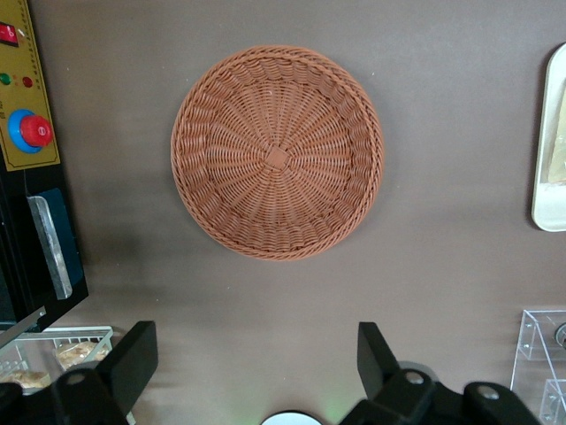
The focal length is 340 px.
[INFO] hand-cam up/down offset from the gripper axis to the basket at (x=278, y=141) (centimetres; use signs: + is down): -10.5
[INFO] fingers to the basket forward along the gripper's pointing direction (centimetres): 36.4
